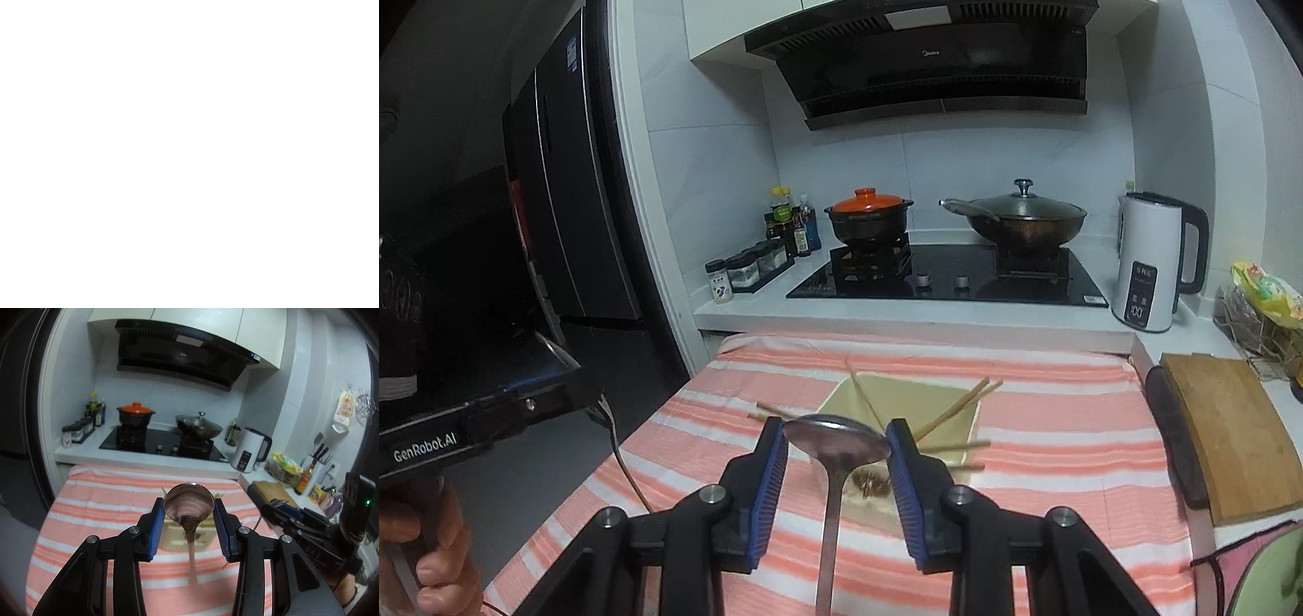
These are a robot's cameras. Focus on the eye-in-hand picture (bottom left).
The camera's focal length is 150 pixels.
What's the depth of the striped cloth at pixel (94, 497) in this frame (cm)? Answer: Approx. 45.2 cm
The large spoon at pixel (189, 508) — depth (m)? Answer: Approx. 0.102 m
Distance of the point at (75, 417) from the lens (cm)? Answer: Approx. 67.7 cm
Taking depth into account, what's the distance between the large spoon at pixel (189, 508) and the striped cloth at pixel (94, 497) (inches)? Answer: Approx. 19.8 in
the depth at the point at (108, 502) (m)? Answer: Approx. 0.455 m
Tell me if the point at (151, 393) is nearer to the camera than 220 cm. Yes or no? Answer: Yes
